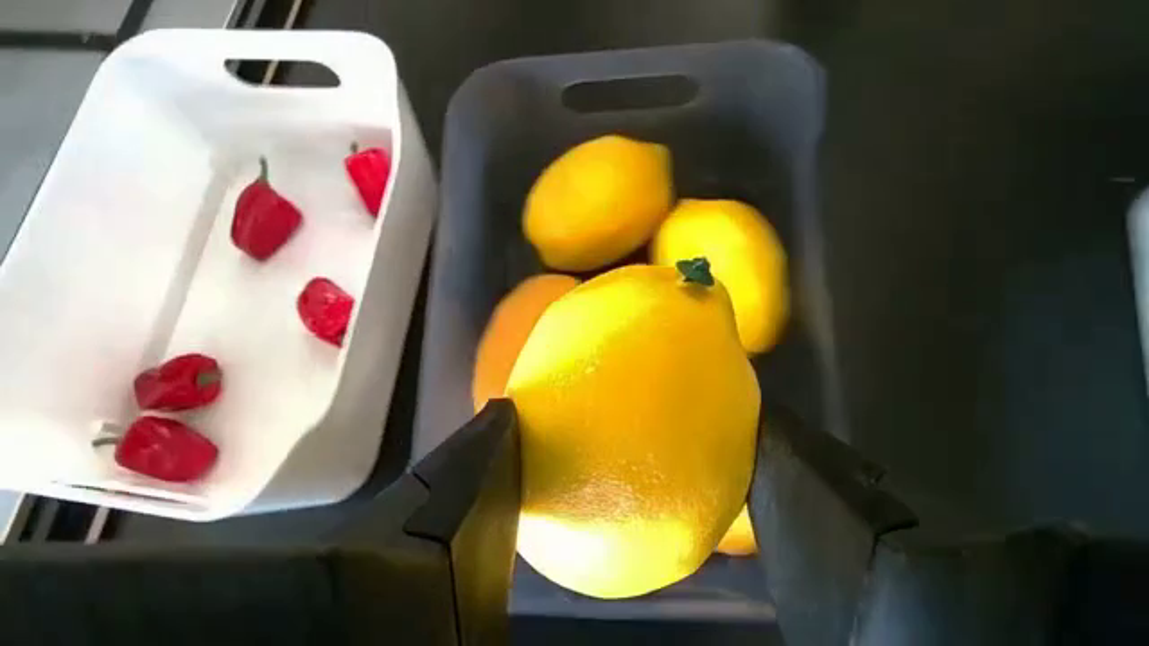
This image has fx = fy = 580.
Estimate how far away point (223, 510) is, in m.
0.197
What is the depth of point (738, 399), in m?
0.099
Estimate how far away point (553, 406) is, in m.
0.097
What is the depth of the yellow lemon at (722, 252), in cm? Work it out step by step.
Physical size ~ 6.1 cm
Endpoints: (675, 207), (787, 314)
Size in pixels = sqrt((787 - 675)**2 + (314 - 207)**2) = 155 px
Distance from the camera = focal length * physical size / size in pixels = 580 * 6.1 / 155 = 22.8 cm
